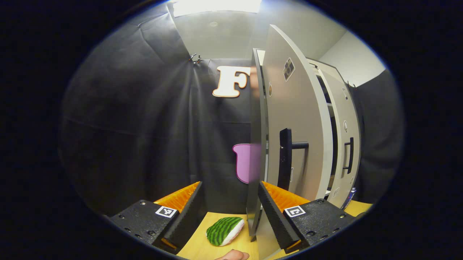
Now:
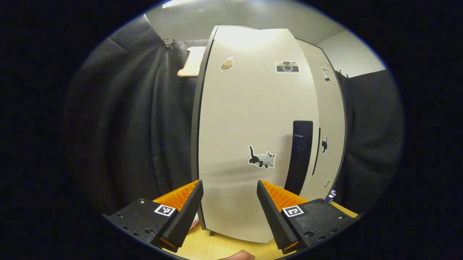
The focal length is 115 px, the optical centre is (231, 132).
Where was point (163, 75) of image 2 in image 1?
[195, 93]
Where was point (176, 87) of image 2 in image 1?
[211, 107]
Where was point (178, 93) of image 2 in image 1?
[214, 113]
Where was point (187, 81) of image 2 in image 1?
[223, 102]
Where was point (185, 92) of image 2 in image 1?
[221, 112]
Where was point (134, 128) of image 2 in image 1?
[173, 145]
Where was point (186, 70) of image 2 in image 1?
[220, 91]
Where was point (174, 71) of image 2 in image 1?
[206, 90]
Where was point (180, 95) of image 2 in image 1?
[216, 115]
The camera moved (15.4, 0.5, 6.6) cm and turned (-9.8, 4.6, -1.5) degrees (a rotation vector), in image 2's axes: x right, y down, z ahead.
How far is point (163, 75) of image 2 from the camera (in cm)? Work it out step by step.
Match in image 1: (195, 93)
Lens distortion: too large to triangulate
Depth by eye ≈ 55.1 cm
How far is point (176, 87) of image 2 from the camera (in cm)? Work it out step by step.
Match in image 1: (211, 107)
Lens distortion: too large to triangulate
Depth by eye ≈ 57.8 cm
